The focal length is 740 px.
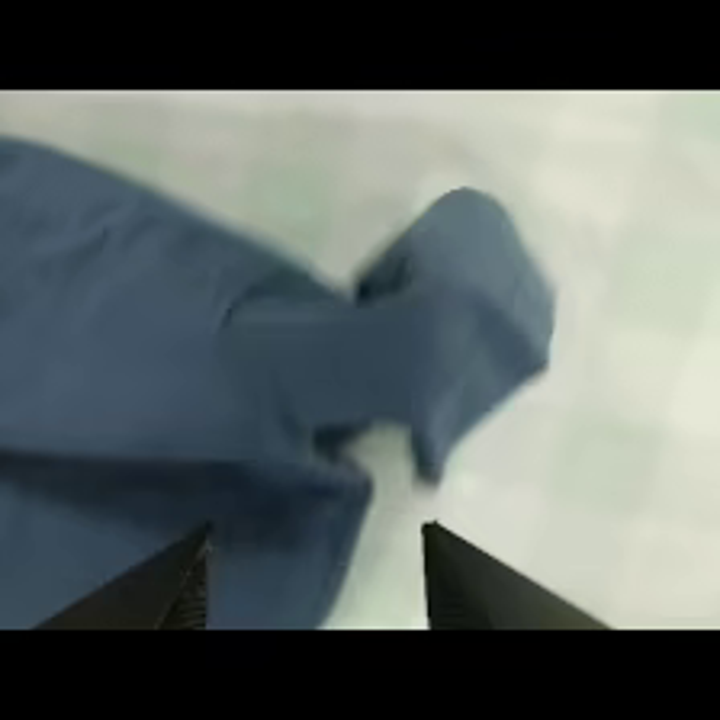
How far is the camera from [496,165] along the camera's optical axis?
0.299 metres

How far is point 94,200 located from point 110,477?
0.125 m

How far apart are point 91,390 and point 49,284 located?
52 mm

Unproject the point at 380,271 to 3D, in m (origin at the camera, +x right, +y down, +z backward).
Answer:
(0.029, -0.054, -0.310)

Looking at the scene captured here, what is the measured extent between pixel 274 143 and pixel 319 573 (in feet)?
0.625

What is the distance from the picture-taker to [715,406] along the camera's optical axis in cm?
29.6

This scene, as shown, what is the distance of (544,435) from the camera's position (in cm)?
31.0

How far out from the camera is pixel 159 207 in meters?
0.325

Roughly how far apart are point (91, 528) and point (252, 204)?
167mm

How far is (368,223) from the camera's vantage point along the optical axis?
313 mm

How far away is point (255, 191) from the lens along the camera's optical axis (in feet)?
1.049

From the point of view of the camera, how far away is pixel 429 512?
325 mm

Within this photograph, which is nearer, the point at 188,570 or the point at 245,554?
the point at 188,570

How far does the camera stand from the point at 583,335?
11.86 inches

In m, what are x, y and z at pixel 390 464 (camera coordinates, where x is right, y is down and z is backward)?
(0.034, 0.028, -0.325)

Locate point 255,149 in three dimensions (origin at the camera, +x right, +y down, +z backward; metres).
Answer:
(-0.025, -0.109, -0.318)

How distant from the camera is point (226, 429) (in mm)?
326

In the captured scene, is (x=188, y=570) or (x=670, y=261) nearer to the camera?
(x=188, y=570)

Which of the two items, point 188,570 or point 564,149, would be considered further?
point 564,149

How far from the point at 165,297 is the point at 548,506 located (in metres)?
0.189

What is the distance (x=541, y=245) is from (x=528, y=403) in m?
0.065
